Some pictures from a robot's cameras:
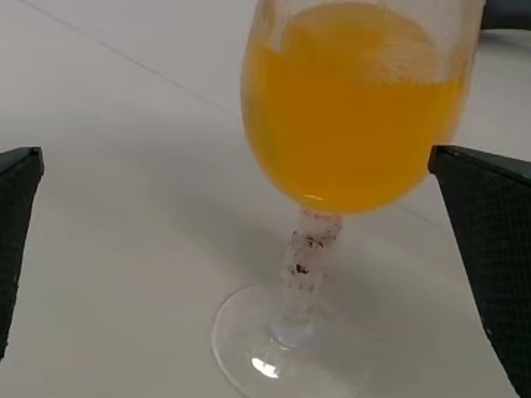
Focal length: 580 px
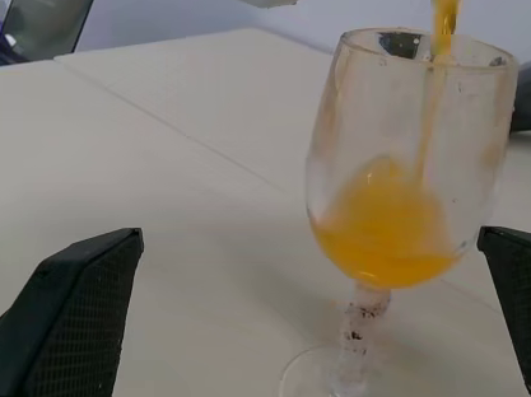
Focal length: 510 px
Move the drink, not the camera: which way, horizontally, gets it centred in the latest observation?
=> Left
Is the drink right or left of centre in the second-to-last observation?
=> Right
